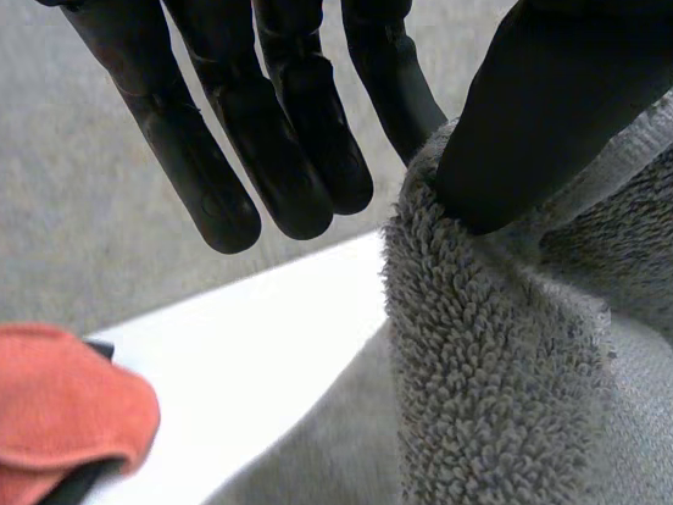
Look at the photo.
depth of the orange cloth located at (40, 411)
a) 31.6 cm
b) 59.4 cm
a
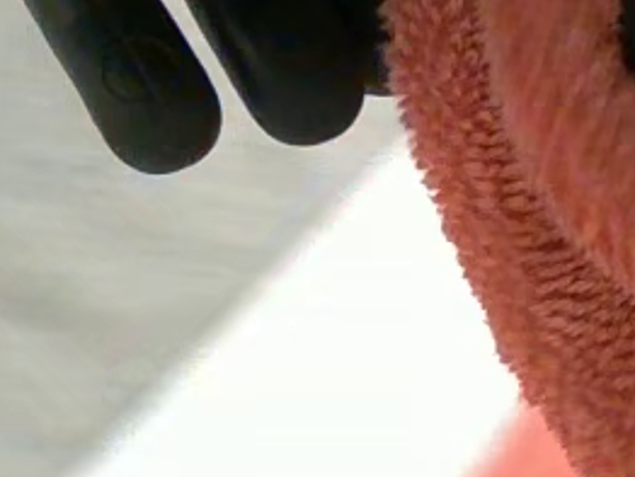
depth of the spot at (292, 311)
a) 85.5 cm
b) 60.0 cm
b
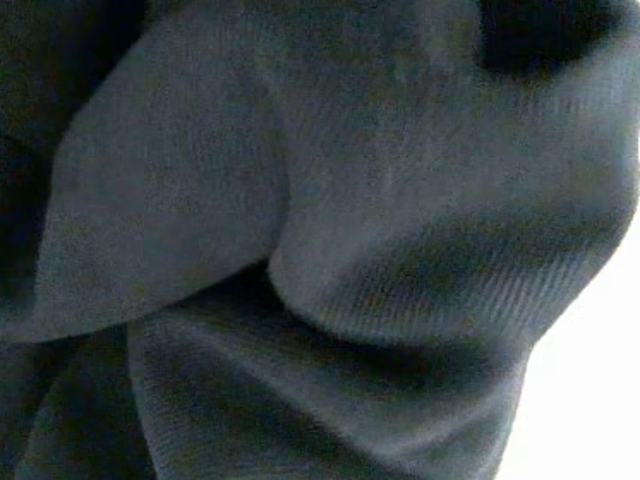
depth of the spot at (633, 309)
a) 54.3 cm
b) 25.5 cm
a
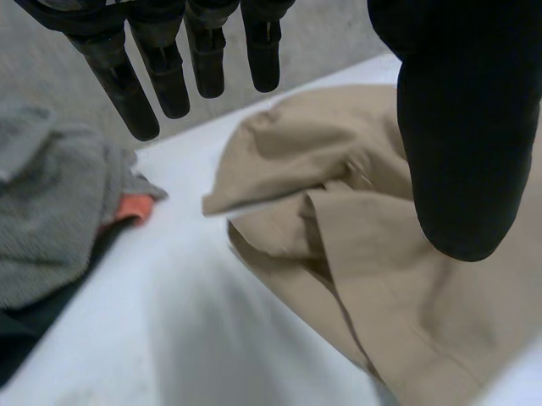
depth of the spot at (288, 293)
a) 6.0 cm
b) 12.3 cm
c) 51.8 cm
d) 25.2 cm
d
